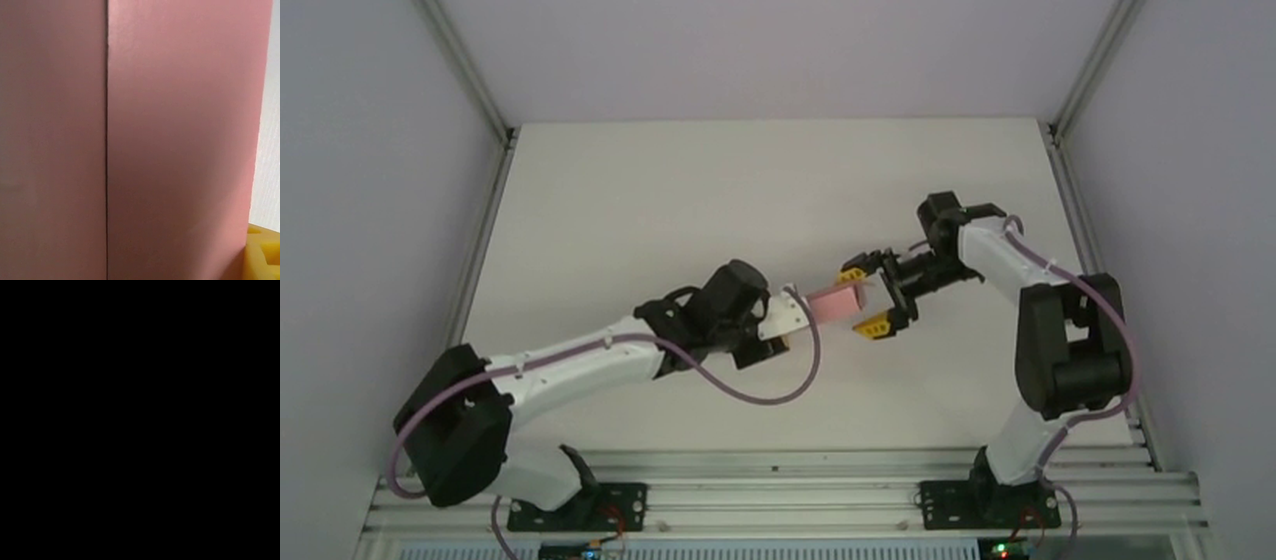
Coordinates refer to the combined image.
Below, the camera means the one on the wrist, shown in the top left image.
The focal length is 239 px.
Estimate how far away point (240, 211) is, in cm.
6.4
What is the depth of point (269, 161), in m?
0.18
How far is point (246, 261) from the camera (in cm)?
6.2
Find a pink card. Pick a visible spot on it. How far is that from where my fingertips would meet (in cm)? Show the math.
Where the fingertips would meet: at (165, 234), depth ≈ 9.3 cm
Pink card: at (180, 121), depth ≈ 5.7 cm
Forward = object depth − fingertip depth = 5.7 − 9.3 = -3.6 cm
Right of the fingertips ≈ 0.3 cm
Down from the fingertips ≈ -4.0 cm
Total distance = √(forward² + right² + down²) = √((-3.6)² + 0.3² + (-4.0)²) = 5.4 cm
